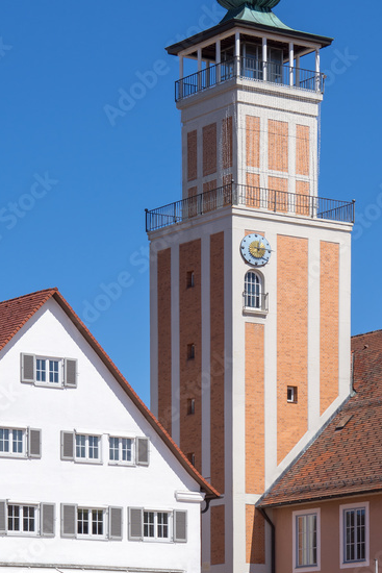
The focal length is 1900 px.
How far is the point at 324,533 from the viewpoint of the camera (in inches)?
2664

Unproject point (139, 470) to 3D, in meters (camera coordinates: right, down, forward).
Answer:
(-1.63, 5.89, 60.93)

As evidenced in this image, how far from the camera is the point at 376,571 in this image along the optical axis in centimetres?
6370

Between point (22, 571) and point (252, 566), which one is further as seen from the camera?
point (252, 566)

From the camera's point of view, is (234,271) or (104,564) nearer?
(104,564)

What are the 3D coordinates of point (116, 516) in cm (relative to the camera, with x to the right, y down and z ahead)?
(-236, 724, 6001)

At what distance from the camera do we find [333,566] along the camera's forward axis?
6691 centimetres

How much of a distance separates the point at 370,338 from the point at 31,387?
70.4 ft

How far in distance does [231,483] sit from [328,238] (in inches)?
430

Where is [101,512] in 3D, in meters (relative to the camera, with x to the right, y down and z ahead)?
(-2.81, 7.09, 59.83)

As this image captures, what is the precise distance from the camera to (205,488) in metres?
61.9

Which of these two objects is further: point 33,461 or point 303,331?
point 303,331

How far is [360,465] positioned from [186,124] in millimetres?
17758

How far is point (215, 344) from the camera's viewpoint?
72.4 metres

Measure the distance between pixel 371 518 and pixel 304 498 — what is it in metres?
3.52

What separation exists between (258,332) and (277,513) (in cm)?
689

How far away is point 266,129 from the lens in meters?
75.4

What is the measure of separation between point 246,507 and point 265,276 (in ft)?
29.2

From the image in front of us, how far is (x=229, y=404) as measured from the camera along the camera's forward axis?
70.9m

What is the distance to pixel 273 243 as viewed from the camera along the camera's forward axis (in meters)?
73.1

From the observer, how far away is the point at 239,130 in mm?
74644
